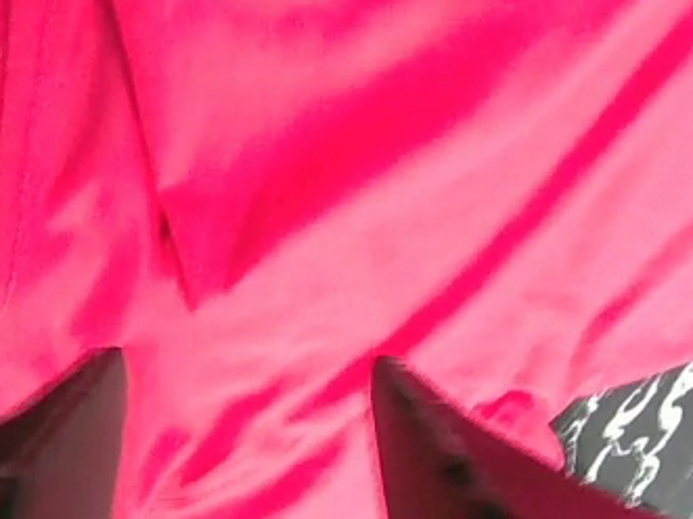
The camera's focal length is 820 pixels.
[request] How far the fingers are from the hot pink soft cloth t-shirt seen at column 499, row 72?
[reply] 12.9 cm
